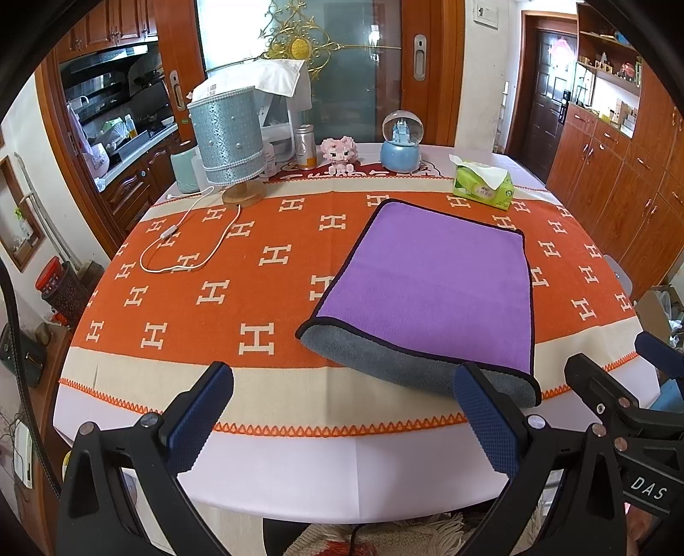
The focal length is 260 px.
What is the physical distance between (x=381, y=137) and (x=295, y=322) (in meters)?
0.736

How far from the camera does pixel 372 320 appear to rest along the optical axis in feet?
1.042

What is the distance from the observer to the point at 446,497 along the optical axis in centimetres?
18.4

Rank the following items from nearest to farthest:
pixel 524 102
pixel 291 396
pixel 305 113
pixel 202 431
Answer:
pixel 202 431 → pixel 291 396 → pixel 305 113 → pixel 524 102

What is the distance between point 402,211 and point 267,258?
0.826ft

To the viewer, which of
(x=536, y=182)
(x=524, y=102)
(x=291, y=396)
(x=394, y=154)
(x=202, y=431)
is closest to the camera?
(x=202, y=431)

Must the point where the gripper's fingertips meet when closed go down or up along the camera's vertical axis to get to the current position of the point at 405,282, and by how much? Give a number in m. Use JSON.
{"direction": "up", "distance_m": 0.044}

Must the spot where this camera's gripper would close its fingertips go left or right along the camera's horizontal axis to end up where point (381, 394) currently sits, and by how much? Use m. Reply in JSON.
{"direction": "right", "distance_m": 0.044}

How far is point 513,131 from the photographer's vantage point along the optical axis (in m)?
2.266

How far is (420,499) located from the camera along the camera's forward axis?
18.7 cm

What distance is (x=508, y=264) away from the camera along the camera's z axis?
0.368m

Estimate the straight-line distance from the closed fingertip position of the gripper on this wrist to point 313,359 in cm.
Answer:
17.1

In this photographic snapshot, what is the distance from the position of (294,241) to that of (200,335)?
0.213 metres

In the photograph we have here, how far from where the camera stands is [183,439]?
0.211 feet

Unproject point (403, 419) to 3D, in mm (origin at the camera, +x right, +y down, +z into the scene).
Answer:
(65, 134, 243)

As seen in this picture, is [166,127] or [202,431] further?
[166,127]

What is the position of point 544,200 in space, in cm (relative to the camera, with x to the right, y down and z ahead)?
(55.0, -24.0, 51.8)

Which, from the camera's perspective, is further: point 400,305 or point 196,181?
point 196,181

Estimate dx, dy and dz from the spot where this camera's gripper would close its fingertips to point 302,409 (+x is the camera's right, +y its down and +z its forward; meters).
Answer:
(-0.039, 0.091, 0.125)

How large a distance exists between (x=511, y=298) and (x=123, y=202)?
1.770 m

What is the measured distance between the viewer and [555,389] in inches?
9.24

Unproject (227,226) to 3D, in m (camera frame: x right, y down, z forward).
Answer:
(-0.219, -0.123, 0.468)

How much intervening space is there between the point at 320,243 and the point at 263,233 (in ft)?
0.357

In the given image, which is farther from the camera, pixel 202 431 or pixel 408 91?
pixel 408 91

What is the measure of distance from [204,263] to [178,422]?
39.3cm

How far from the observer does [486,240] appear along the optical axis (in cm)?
40.4

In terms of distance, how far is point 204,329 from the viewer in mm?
323
